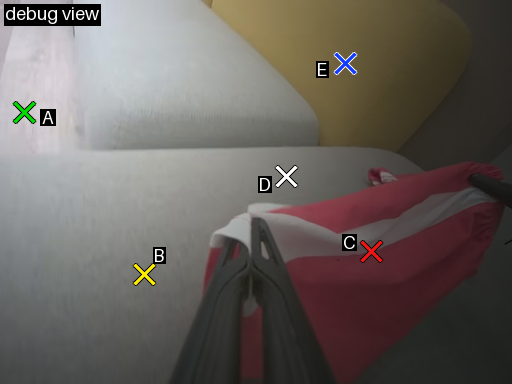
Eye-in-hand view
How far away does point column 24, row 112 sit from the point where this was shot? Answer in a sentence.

Its depth is about 805 mm.

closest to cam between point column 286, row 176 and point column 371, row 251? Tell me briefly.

Closer: point column 371, row 251

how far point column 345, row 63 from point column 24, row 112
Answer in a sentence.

It comes to 999 mm.

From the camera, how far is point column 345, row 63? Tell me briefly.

Looks like 736 mm.

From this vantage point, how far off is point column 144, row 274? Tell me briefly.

Maybe 206 mm.

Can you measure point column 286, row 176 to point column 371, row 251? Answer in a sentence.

They're about 214 mm apart.

